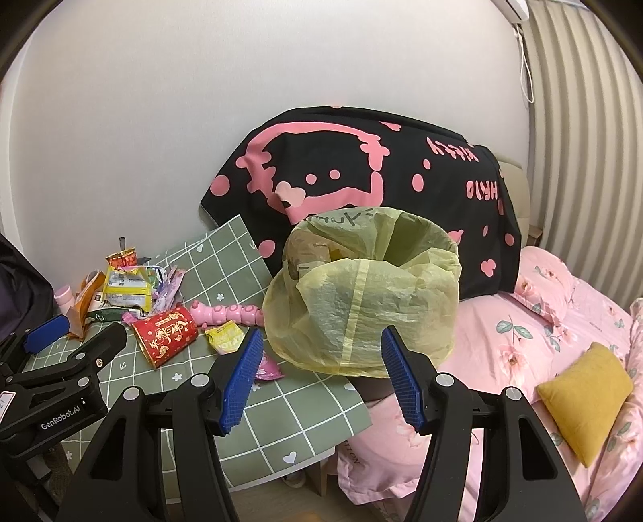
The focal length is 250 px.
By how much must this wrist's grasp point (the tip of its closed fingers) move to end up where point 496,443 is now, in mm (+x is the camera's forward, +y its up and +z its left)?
(-78, -20, -56)

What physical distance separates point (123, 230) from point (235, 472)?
0.481 m

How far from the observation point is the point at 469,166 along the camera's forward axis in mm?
632

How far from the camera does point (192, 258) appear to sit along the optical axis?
16.41 inches

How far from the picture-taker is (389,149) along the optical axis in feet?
1.568

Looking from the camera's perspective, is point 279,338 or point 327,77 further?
point 327,77

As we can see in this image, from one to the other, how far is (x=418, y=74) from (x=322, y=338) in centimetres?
81.7

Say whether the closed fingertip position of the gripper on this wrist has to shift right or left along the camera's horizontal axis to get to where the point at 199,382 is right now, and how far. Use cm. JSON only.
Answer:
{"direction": "left", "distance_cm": 4.4}

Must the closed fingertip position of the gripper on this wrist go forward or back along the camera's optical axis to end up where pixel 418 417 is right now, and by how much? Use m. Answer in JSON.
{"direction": "back", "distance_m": 0.063}

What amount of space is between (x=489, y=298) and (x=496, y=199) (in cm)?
38.3

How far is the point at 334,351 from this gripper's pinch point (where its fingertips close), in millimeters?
105

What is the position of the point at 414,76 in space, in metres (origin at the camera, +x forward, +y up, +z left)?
(0.559, 0.602, -0.289)

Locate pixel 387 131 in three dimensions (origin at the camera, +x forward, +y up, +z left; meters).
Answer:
(0.516, 0.333, -0.157)

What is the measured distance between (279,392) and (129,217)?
0.443 metres

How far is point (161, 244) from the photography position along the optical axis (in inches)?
17.58

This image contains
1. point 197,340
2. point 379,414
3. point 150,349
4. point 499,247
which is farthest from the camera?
point 499,247

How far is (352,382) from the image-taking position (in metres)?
0.314

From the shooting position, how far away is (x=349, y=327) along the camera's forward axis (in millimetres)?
224

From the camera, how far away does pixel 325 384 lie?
26.7 cm

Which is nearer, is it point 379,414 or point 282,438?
point 282,438

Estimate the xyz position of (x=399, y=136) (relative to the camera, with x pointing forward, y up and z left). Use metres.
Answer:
(0.525, 0.328, -0.191)

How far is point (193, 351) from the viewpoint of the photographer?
30.5 cm

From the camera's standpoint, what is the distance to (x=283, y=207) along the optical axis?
1.406 feet

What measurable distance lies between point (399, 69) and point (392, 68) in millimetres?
28

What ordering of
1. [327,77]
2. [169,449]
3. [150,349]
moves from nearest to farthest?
[169,449]
[150,349]
[327,77]

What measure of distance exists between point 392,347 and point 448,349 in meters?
0.237

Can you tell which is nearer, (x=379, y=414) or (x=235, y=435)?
(x=235, y=435)
